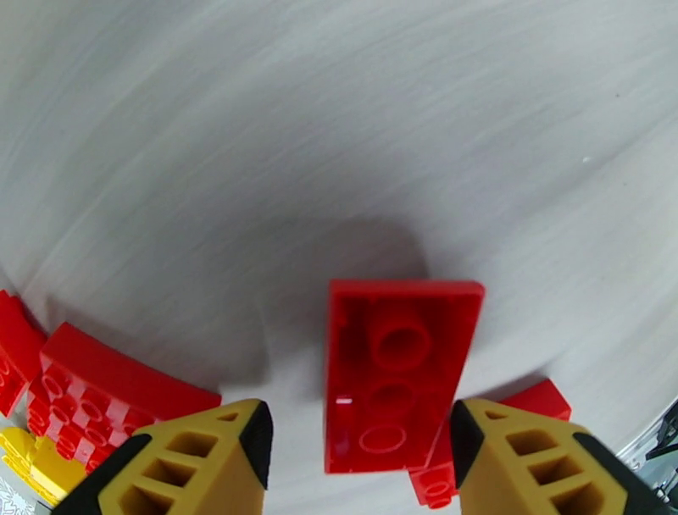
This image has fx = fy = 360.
Now determine: the surface at (291,219) or the surface at (378,490), which is farther from the camera?
the surface at (378,490)

Along the viewing direction, how far away is the upturned red brick located at (397,372) in millimetres?
approximately 77 mm

Depth of the surface at (210,356) from the viewer in millimetres?
approximately 93 mm

Of the surface at (240,256) and the surface at (197,35), which is a longer way from the camera?
the surface at (240,256)

